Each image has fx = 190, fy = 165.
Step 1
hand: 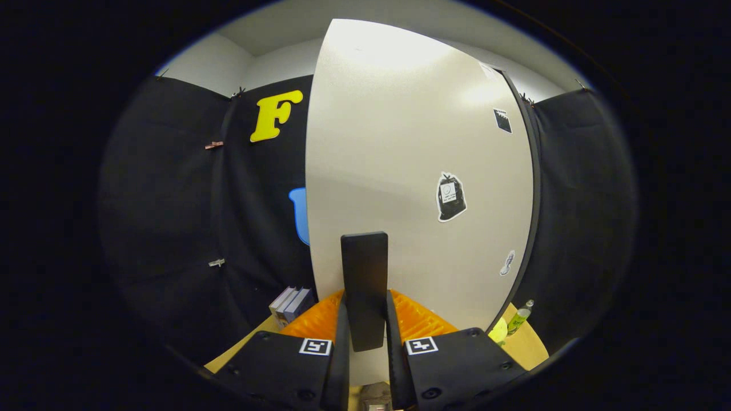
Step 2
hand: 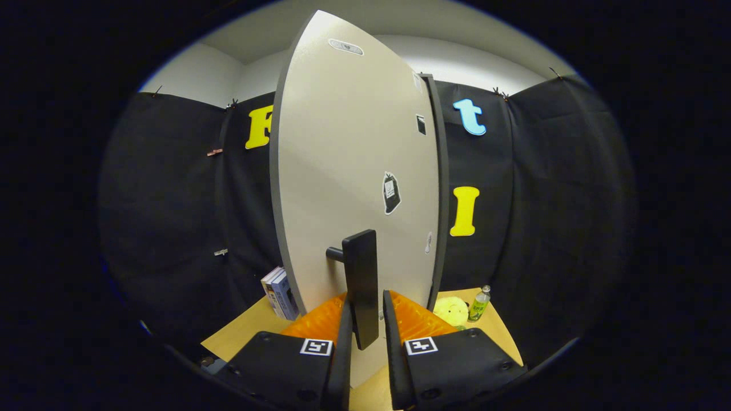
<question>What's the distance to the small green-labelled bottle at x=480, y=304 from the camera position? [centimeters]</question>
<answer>55.9 centimetres</answer>
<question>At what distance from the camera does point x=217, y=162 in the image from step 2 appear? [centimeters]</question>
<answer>83.8 centimetres</answer>
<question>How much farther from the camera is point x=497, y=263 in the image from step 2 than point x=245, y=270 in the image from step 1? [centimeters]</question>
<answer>32.7 centimetres</answer>
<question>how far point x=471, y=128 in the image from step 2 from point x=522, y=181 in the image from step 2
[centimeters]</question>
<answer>51.9 centimetres</answer>
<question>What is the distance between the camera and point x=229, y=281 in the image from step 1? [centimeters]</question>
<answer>75.7 centimetres</answer>
